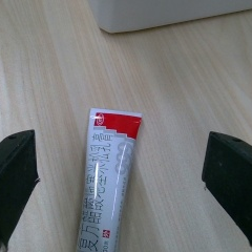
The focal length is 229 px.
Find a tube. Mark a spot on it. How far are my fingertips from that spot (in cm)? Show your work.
Where the fingertips would meet: at (115, 143), depth ~ 11.2 cm
Tube: at (109, 184), depth ~ 12.6 cm
Ahead = object depth - fingertip depth = 12.6 - 11.2 = 1.4 cm
Right of the fingertips ~ -0.2 cm
Down from the fingertips ~ 2.4 cm
Total distance = sqrt(ahead**2 + right**2 + down**2) = sqrt(1.4**2 + (-0.2)**2 + 2.4**2) = 2.8 cm
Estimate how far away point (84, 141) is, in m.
0.151
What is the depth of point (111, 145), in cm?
13.5
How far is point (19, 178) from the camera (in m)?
0.080
